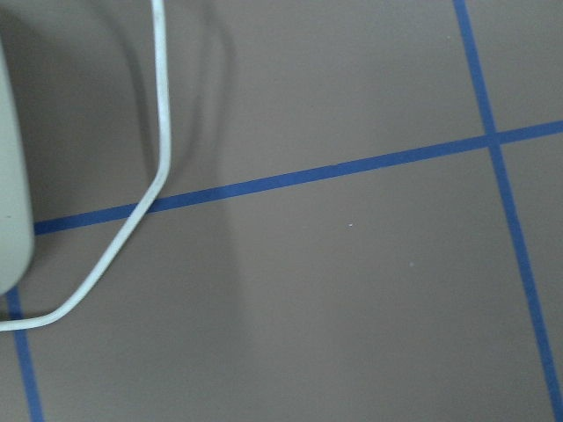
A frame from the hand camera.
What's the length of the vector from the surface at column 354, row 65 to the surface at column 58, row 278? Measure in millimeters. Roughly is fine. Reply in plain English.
290 millimeters or so.
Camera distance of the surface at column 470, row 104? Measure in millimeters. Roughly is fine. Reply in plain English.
Close to 336 millimeters.
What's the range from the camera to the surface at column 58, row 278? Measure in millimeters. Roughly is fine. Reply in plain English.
The surface at column 58, row 278 sits about 319 millimeters away.
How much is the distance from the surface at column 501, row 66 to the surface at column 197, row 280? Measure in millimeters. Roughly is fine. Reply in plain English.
Roughly 305 millimeters.
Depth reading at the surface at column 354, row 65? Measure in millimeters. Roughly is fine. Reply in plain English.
Roughly 334 millimeters from the viewpoint.
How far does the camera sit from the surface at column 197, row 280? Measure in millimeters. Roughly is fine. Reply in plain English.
The surface at column 197, row 280 sits about 323 millimeters away.
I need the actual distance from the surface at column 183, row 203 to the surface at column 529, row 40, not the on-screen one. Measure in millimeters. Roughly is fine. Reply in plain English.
Straight line: 317 millimeters.
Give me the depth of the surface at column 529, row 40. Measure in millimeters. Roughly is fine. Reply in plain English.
Roughly 340 millimeters from the viewpoint.
